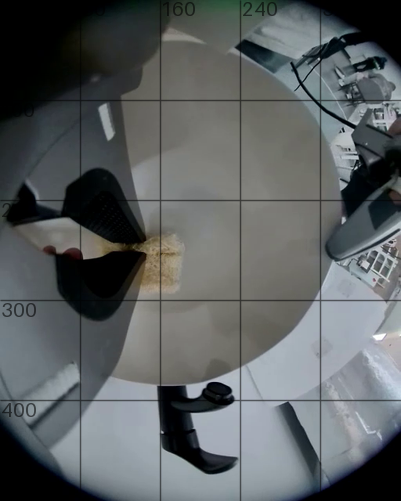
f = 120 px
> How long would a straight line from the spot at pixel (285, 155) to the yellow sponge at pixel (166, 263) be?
17.5 centimeters.
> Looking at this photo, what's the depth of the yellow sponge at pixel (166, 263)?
11.9 centimeters.
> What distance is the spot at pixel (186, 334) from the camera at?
12.1 centimeters.
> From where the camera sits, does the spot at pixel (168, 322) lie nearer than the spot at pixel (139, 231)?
No.
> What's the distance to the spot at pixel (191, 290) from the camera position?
13.3 centimeters.
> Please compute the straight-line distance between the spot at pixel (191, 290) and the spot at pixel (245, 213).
10.4 centimeters.
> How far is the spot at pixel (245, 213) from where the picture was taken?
11.5 centimeters.
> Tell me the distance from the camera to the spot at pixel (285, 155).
9.3 centimeters.
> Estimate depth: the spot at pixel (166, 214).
11.1 centimeters.
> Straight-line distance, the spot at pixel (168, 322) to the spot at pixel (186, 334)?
2.6 centimeters.
